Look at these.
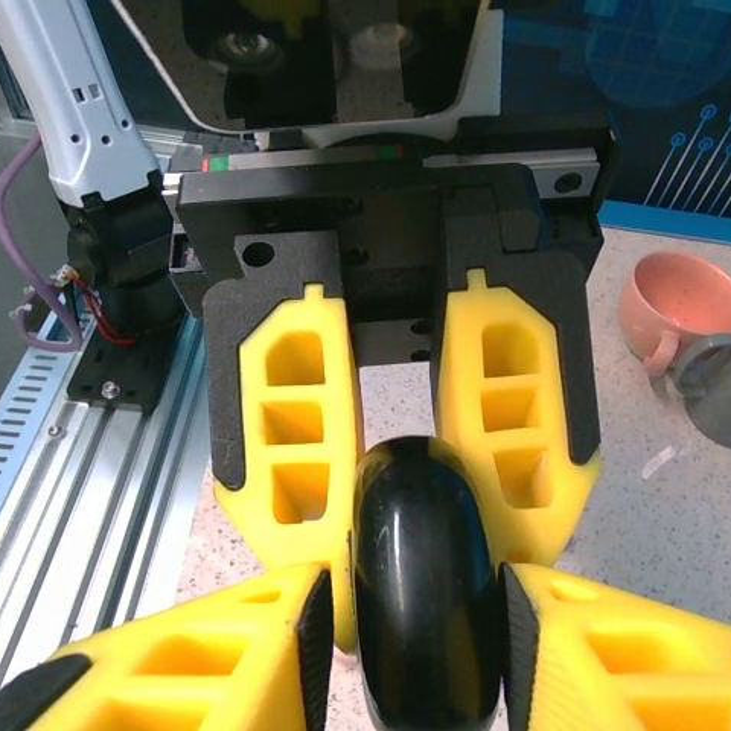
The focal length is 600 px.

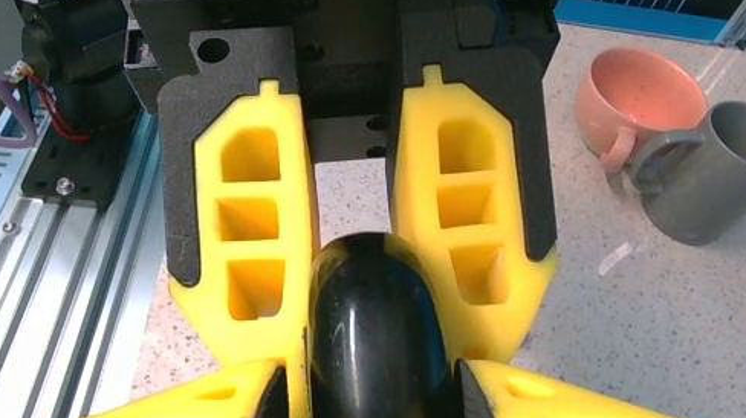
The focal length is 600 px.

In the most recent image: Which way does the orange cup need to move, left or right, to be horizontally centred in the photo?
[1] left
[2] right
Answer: [1] left
